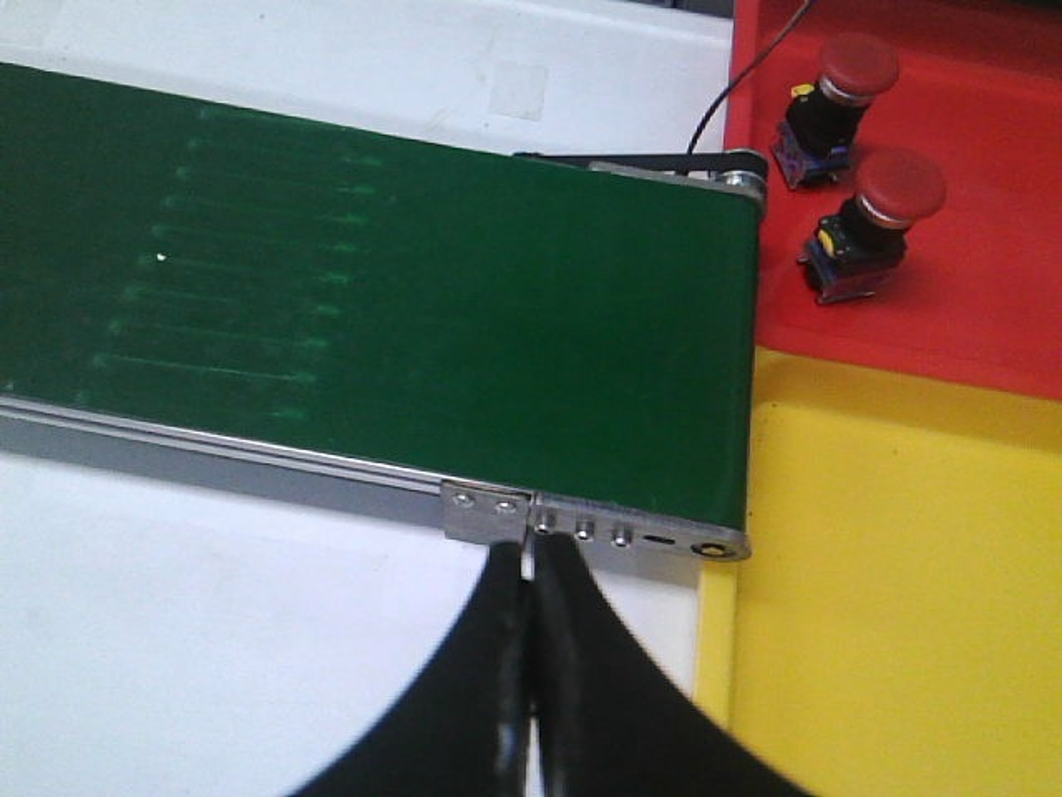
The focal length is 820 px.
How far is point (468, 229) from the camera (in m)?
0.337
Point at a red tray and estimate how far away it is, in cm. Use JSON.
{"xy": [968, 314], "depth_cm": 41.8}
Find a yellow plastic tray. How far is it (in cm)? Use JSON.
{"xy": [883, 640], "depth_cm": 34.4}
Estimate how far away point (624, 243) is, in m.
0.340
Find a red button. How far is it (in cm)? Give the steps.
Position in the image: (860, 65)
Opposite edges: (822, 64), (898, 64)
Span in the image = 898 - 822 = 76 px
Physical span ~ 3.6 cm
Distance = focal length * physical span / span in the image = 820 * 3.6 / 76 = 38.8 cm
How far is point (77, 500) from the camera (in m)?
0.349
